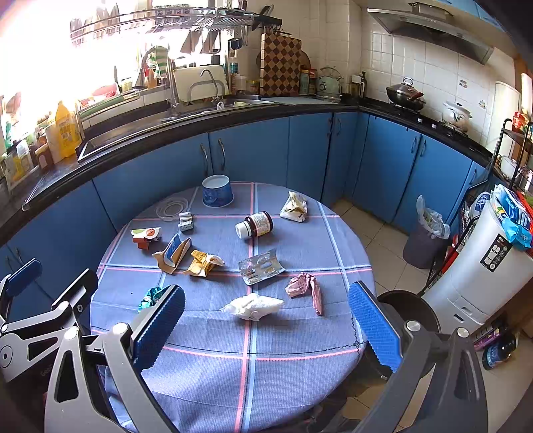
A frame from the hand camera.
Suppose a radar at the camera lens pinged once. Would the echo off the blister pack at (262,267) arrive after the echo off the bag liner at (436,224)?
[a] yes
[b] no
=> [b] no
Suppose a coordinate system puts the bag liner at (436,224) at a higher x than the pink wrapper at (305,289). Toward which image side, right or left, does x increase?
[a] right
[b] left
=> [a] right
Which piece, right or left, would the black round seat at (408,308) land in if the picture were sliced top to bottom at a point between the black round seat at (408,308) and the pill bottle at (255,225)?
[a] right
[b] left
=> [a] right
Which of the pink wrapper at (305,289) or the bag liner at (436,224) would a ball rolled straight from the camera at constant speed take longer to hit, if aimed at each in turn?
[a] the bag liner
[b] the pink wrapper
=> [a] the bag liner
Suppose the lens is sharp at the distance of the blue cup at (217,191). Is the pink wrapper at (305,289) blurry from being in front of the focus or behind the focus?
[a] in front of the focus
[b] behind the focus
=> [a] in front of the focus
